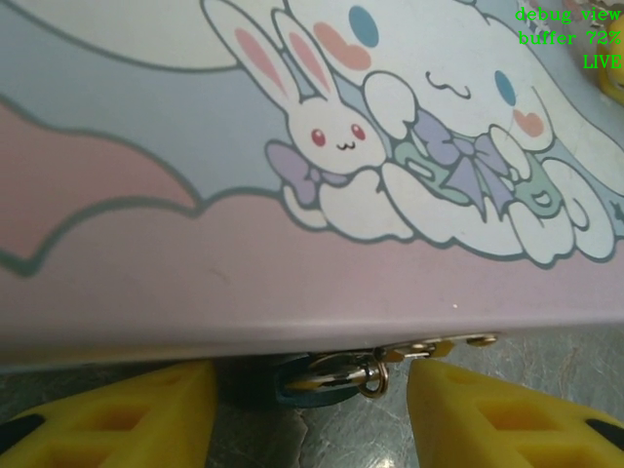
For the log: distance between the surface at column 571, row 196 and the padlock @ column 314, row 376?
I'd say 6.0 centimeters.
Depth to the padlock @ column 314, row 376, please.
7.2 centimeters.
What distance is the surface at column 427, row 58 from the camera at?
Roughly 6.4 centimeters.
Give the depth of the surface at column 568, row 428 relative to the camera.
Approximately 6.1 centimeters.
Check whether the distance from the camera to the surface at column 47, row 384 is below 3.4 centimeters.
No
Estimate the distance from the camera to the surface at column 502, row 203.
It's 6.0 centimeters away.
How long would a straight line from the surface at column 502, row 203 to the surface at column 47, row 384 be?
Just about 9.9 centimeters.
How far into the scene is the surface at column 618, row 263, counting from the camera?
Its depth is about 7.1 centimeters.
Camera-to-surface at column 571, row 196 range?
Its depth is about 7.2 centimeters.
